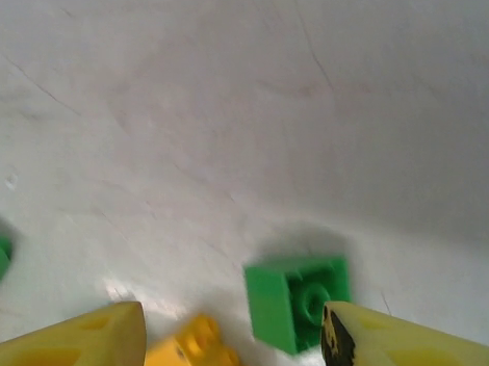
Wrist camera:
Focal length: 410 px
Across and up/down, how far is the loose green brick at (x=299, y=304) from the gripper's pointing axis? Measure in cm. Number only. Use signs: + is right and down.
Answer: [+2.6, +4.2]
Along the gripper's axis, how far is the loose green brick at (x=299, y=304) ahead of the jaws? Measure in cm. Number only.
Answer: 4.8
